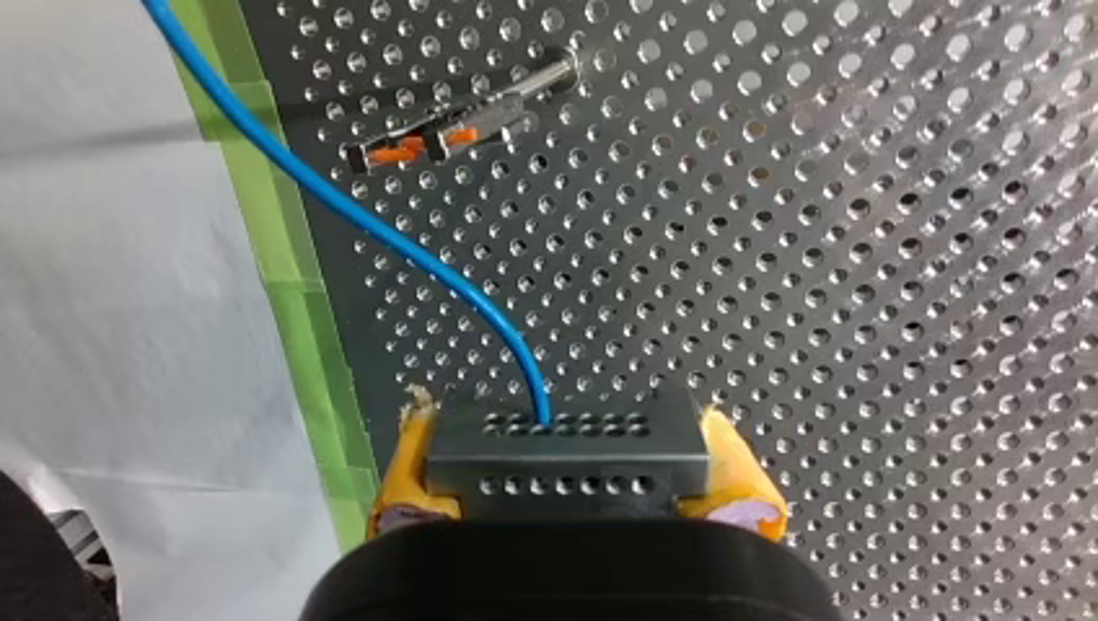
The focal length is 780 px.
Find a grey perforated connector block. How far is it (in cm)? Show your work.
Location: (565, 438)
Edges: (428, 470), (704, 447)
Apparent span = √((704 − 428)² + (470 − 447)²) = 277 px
Physical span ≈ 4.0 cm
Distance from the camera = focal length × physical span / apparent span = 780 × 4.0 / 277 = 11.3 cm
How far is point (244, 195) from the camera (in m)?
0.428
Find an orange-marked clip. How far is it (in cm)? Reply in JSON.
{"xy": [454, 128], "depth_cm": 20.9}
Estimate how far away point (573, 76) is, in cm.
35.0
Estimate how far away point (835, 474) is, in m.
0.405
